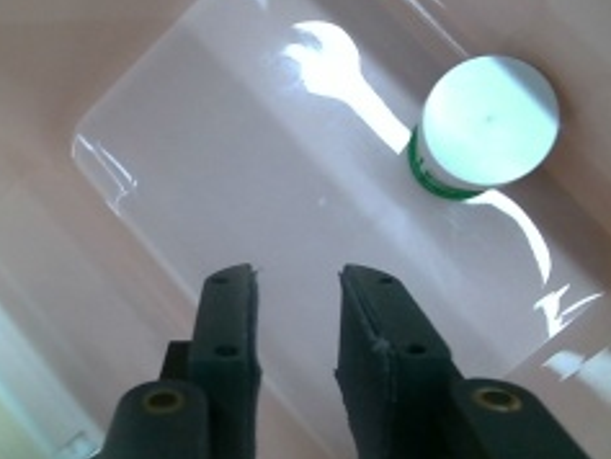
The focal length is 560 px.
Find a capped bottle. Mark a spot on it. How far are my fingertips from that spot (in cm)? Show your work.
Where the fingertips would meet: at (293, 310), depth ~ 11.2 cm
Capped bottle: at (485, 127), depth ~ 17.2 cm
Ahead = object depth - fingertip depth = 17.2 - 11.2 = 6.0 cm
Right of the fingertips ~ 6.4 cm
Down from the fingertips ~ -5.3 cm
Distance = sqrt(ahead**2 + right**2 + down**2) = sqrt(6.0**2 + 6.4**2 + (-5.3)**2) = 10.2 cm
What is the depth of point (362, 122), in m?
0.232
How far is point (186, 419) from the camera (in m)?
0.067
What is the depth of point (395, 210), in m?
0.231
